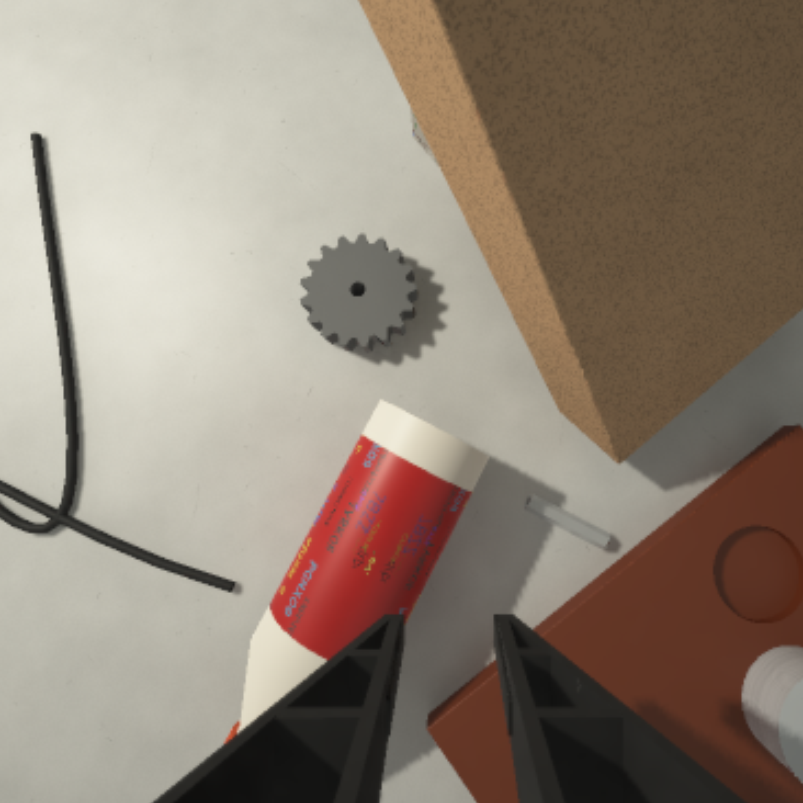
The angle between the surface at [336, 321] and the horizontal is 1°.
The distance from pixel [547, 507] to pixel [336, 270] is 0.135 m.
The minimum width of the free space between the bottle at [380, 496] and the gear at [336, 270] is 0.026 m.
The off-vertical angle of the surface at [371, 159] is 90°.
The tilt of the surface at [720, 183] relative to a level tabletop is 50°.
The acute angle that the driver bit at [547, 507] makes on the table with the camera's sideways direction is 28°.
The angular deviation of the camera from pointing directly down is 7°.
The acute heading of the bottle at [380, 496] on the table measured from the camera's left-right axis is 62°.
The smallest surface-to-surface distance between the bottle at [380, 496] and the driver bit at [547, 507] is 0.028 m.
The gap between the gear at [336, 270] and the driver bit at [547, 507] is 0.089 m.
